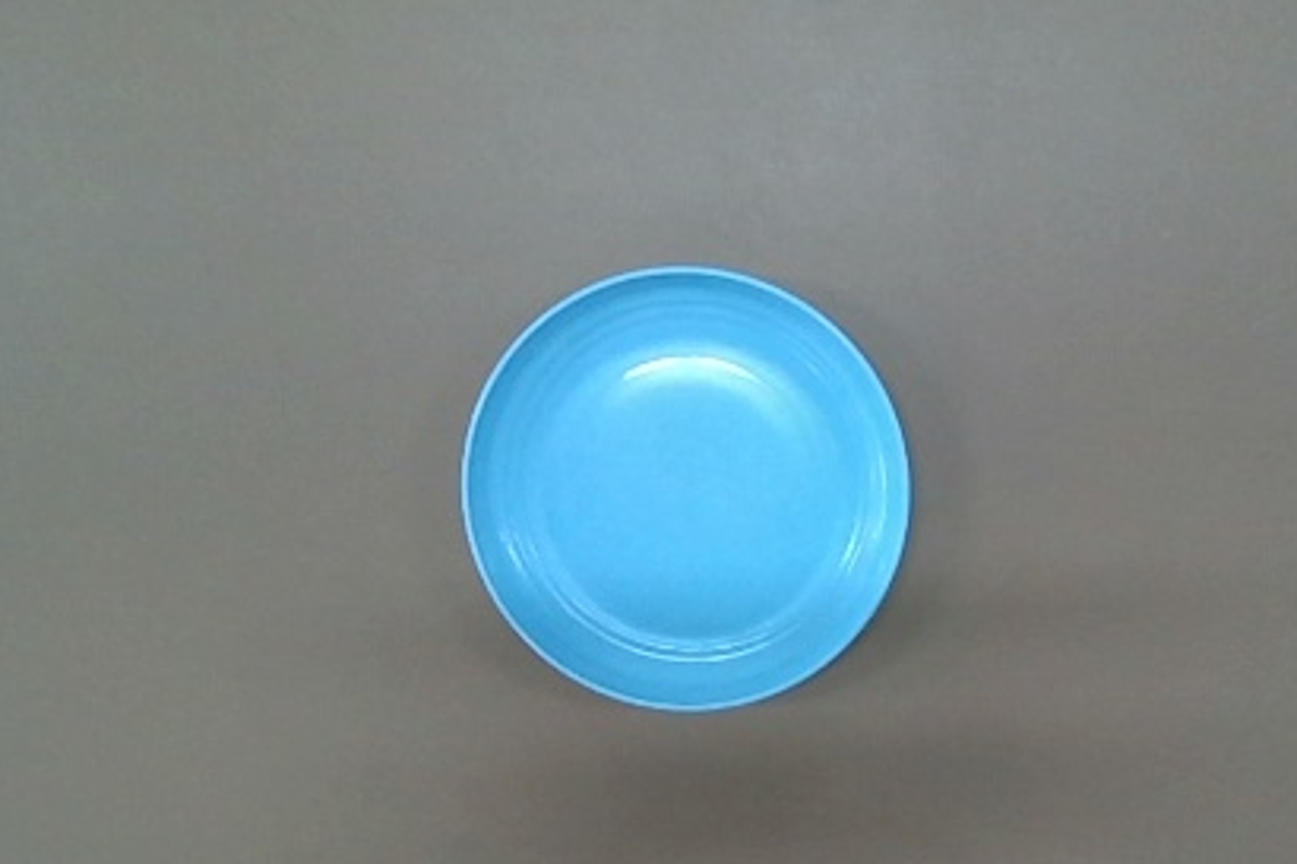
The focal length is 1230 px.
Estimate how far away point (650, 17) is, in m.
0.528
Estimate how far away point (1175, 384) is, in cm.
55.3
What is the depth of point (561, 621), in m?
0.565
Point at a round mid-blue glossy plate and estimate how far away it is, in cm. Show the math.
Position in the image: (688, 454)
Endpoints: (463, 488), (909, 488)
Span in the image = 909 - 463 = 446 px
True span: about 19.8 cm
Distance = focal length * true span / span in the image = 1230 * 19.8 / 446 = 54.6 cm
